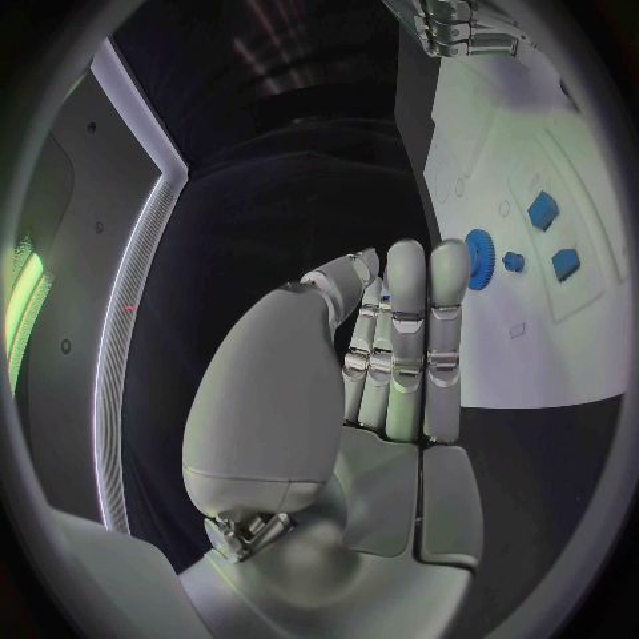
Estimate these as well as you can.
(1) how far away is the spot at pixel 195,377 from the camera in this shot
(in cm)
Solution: 65.0 centimeters
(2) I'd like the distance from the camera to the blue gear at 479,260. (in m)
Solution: 0.158 meters
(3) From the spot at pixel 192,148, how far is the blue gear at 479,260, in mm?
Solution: 1948 millimeters
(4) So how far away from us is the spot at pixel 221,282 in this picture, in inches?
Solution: 28.2 inches
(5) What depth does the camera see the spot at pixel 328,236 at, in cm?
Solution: 64.0 centimeters
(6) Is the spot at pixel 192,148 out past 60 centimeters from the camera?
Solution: yep
